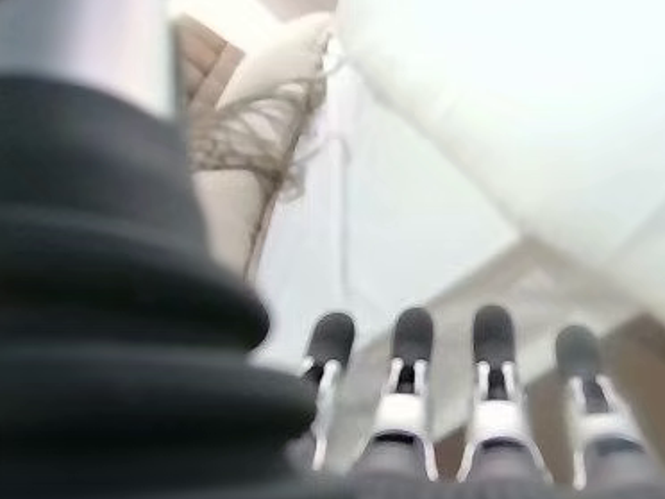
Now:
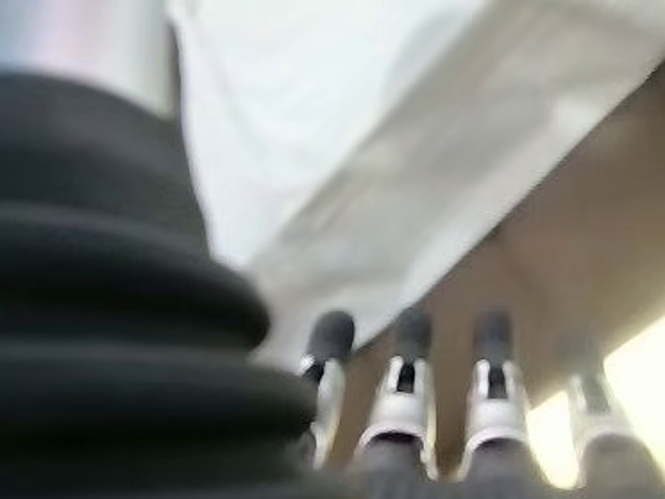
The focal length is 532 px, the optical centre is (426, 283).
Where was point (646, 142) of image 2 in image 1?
[634, 395]
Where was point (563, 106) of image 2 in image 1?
hidden
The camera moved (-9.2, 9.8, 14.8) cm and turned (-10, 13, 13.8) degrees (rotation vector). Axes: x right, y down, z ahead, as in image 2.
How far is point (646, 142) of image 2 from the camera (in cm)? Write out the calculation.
Match in image 1: (634, 395)
Lens distortion: small
Corrected for the turn = (634, 395) rotated by (10, -13, -13.8) degrees = (511, 262)
Disparity in x = 511 - 646 = -135 px
Pixels from centre = 511 - 426 = 85 px
Depth = (focal length * move right - pixels from centre * move ahead) / disparity = (532 * (-9.2) - 85 * 14.8) / (-135) = (-4894.4 - 1258) / (-135) = -6152.4 / (-135) = 45.6 cm
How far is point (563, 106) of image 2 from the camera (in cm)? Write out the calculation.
Match in image 1: hidden, so can't triangulate
Depth by eye: about 48.0 cm
